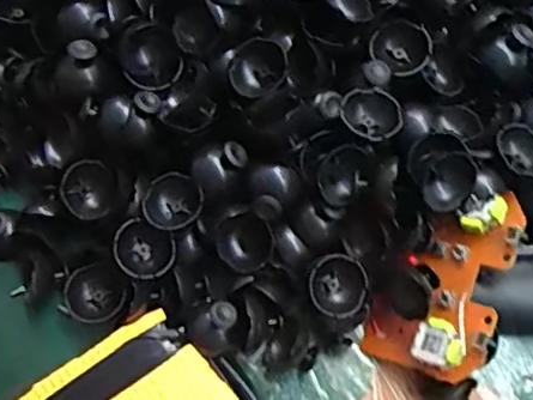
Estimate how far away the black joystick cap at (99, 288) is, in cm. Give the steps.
Edge pixels: (63, 291), (128, 291)
Real span: about 3.0 cm
Span in pixels = 128 - 63 = 65 px
Focal length: about 670 px
Depth = focal length * real span / span in pixels = 670 * 3.0 / 65 = 30.9 cm
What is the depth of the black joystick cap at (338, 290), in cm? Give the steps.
Edge pixels: (338, 253), (338, 319)
Real span: about 3.0 cm
Span in pixels = 319 - 253 = 66 px
Depth = focal length * real span / span in pixels = 670 * 3.0 / 66 = 30.5 cm
